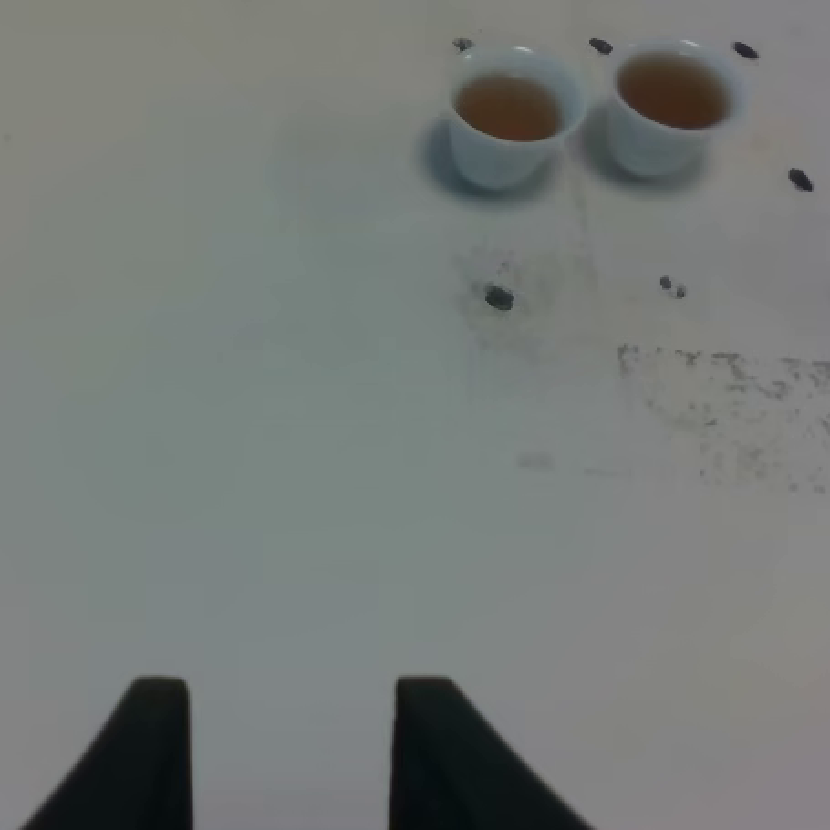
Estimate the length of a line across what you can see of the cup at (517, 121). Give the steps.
True span ≈ 5.4 cm
Endpoints: (517, 48), (517, 183)
Span in pixels = 183 − 48 = 135 px
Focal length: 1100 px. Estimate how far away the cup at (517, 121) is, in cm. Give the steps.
Depth = focal length × true span / span in pixels = 1100 × 5.4 / 135 = 44.0 cm
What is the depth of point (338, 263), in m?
0.448
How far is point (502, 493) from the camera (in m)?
0.399
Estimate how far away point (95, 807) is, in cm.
9.1
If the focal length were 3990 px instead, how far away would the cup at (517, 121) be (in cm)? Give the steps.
Depth = focal length × true span / span in pixels = 3990 × 5.4 / 135 = 159.6 cm
